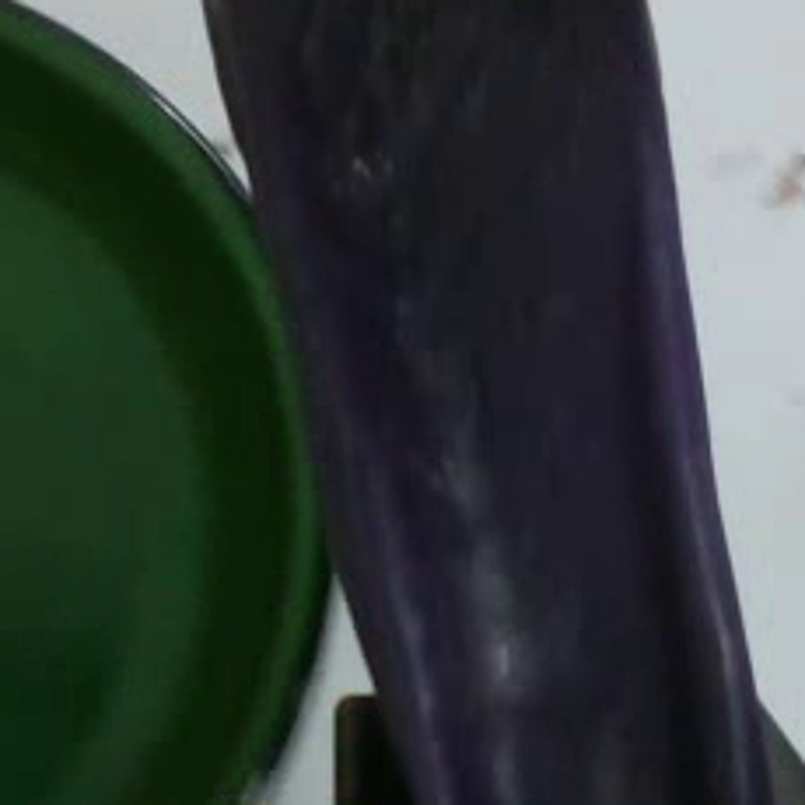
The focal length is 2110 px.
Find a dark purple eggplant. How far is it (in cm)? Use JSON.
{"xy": [428, 12], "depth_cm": 16.3}
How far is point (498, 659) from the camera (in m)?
0.16
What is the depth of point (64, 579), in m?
0.37
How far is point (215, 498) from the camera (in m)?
0.37
